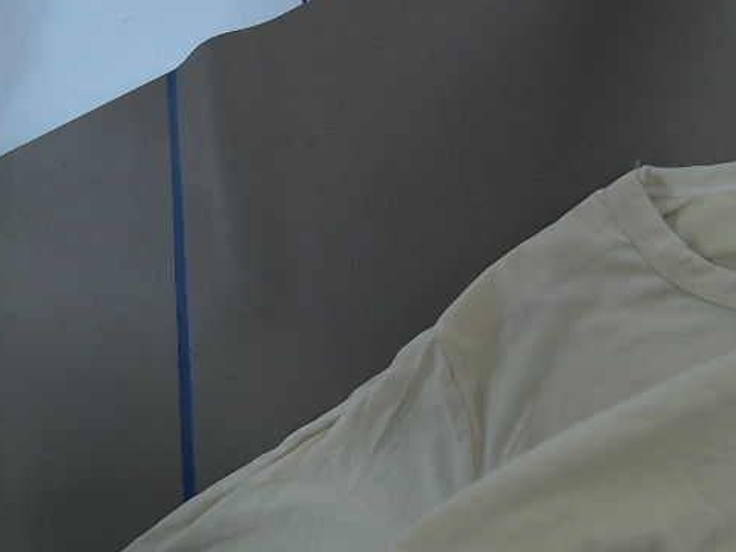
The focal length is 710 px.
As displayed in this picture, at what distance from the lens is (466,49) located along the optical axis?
0.45m

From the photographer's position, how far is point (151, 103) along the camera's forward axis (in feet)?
1.89

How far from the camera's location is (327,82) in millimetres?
497

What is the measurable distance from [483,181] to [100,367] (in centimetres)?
31.6

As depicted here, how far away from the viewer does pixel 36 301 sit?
22.87 inches

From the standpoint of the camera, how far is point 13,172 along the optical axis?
640 mm

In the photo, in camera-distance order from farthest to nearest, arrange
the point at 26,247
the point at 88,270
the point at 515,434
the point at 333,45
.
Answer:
the point at 26,247, the point at 88,270, the point at 333,45, the point at 515,434

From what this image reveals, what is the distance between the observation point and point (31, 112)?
32.61 inches

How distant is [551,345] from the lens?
1.250 feet

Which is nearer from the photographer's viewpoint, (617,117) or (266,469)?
(617,117)

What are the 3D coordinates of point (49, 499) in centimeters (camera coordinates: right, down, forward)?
(-23.8, 16.8, 51.8)

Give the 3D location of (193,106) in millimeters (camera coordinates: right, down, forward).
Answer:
(-137, -133, 552)

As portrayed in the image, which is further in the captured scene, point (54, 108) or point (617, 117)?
point (54, 108)

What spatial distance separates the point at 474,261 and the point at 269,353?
0.483 feet

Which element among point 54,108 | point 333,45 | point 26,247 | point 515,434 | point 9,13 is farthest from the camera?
point 9,13

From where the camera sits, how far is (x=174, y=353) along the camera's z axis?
49.8 centimetres

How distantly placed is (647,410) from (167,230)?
1.189ft

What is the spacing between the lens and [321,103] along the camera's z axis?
0.49 meters

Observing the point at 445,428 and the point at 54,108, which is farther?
the point at 54,108

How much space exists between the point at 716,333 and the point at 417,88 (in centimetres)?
23.0

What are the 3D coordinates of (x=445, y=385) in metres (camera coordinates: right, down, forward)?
(0.043, 0.061, 0.397)

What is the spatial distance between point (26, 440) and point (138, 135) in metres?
0.26

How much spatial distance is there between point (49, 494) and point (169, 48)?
0.47 meters
